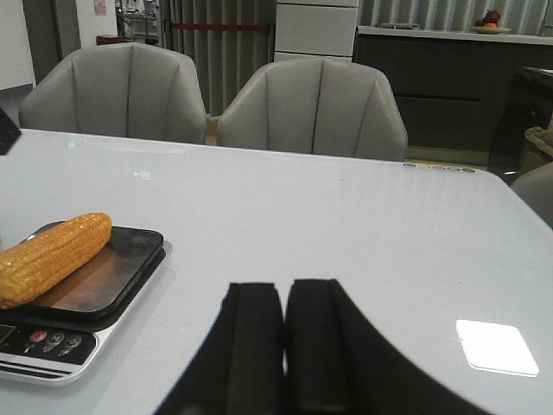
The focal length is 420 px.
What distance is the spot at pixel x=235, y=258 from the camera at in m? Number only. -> 0.494
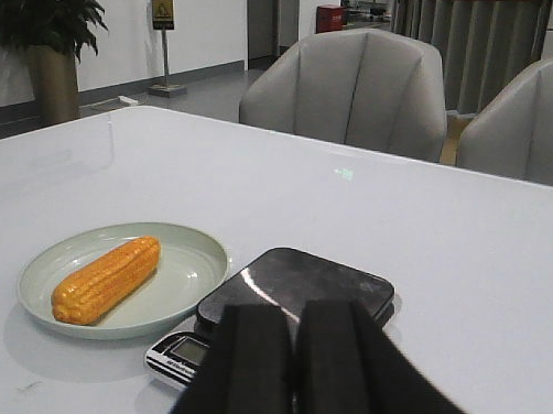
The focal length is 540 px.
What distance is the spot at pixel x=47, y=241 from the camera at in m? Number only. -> 0.641
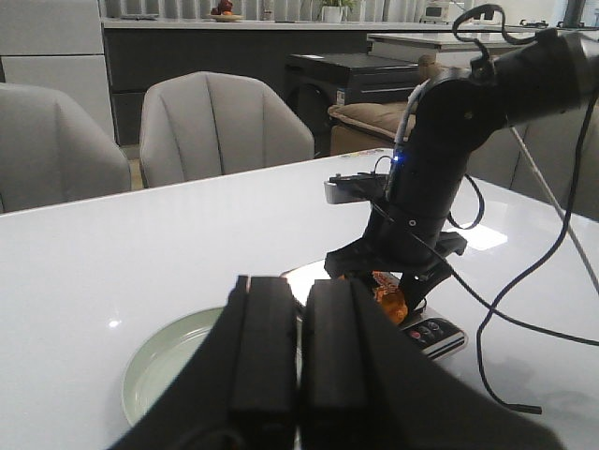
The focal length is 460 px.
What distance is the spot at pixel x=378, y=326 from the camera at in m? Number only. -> 0.095
